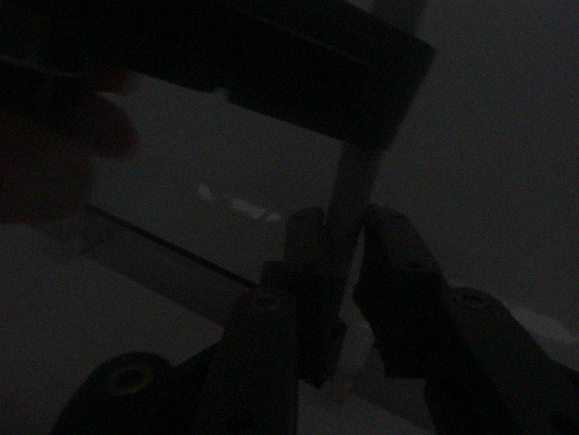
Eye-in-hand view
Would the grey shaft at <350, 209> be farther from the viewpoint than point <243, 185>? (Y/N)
N.
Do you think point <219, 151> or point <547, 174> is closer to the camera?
Comparing point <219, 151> and point <547, 174>, the smaller distance from the camera belongs to point <547, 174>.
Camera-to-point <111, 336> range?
The camera is separated from point <111, 336> by 19.7 cm.
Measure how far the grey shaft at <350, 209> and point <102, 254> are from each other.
Measured in 3D, the distance from the grey shaft at <350, 209> to point <102, 254> is 19.8 cm.
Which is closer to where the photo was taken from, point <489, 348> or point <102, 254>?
Of point <489, 348> and point <102, 254>, the one in front from the camera's view is point <489, 348>.
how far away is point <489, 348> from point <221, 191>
The distance of point <221, 191> from point <489, 348> is about 17.2 cm.
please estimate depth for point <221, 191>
From the viewpoint of this photo, point <221, 191> is 21.1 cm away.
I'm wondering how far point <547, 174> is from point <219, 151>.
The distance of point <219, 151> from point <547, 174> is about 16.5 cm.
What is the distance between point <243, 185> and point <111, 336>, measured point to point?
The actual distance between point <243, 185> and point <111, 336> is close to 9.9 cm.
